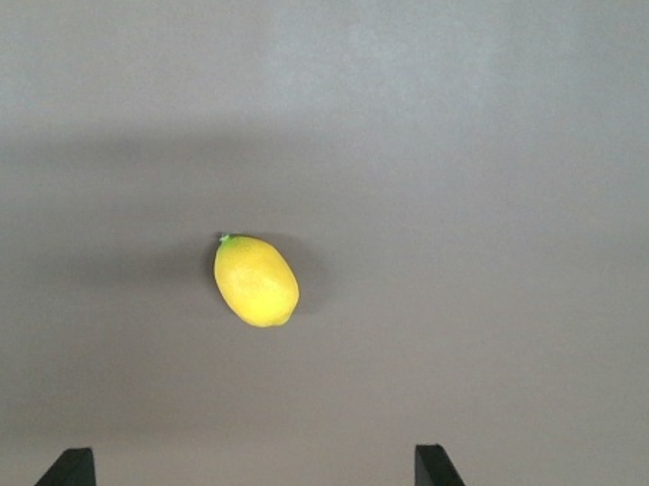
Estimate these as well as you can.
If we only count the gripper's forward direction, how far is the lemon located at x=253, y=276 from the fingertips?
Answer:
29.8 centimeters from the fingertips.
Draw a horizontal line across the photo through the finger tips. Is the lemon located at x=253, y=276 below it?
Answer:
No.
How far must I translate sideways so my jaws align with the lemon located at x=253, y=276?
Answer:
Around 1.9 centimeters to the left.
